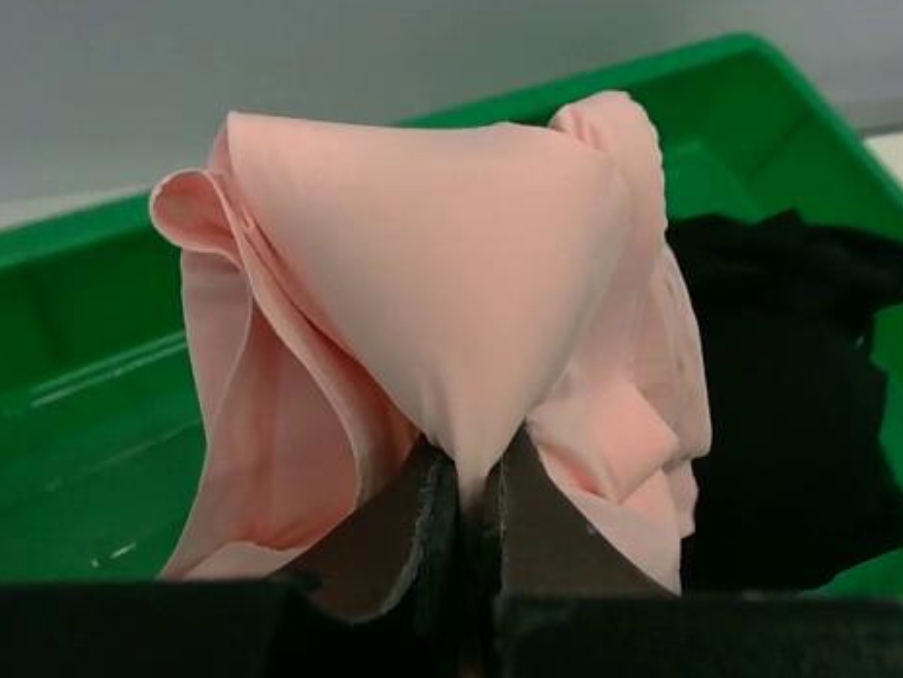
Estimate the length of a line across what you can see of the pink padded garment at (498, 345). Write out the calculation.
Actual size: about 10.8 cm
Edge pixels: (193, 355), (698, 339)
Size in the image = sqrt((698 - 193)^2 + (355 - 339)^2) = 505 px
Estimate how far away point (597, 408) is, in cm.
15.5
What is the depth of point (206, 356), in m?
0.134
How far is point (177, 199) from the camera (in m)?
0.126
